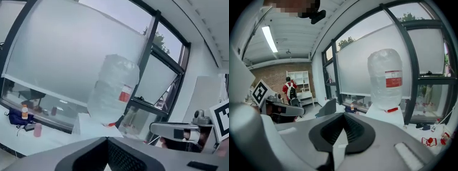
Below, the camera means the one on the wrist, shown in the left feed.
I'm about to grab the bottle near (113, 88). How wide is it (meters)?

approximately 0.229 m

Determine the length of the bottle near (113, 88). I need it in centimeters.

approximately 42.7 cm

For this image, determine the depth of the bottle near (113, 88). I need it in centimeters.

approximately 51.2 cm

